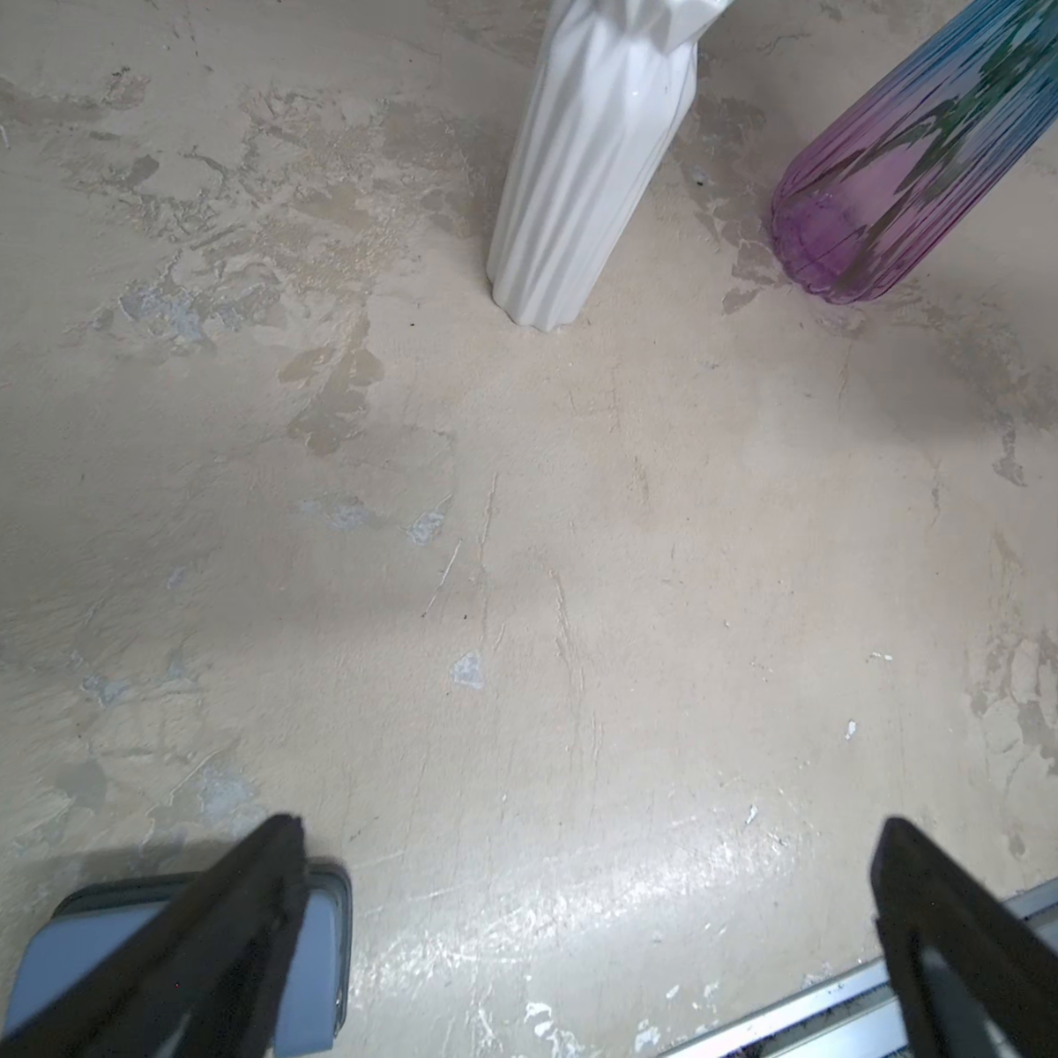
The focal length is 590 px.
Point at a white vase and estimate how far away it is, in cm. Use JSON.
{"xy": [614, 71], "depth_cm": 20.3}
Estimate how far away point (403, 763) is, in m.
0.268
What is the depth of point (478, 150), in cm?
35.6
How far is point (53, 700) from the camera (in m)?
0.234
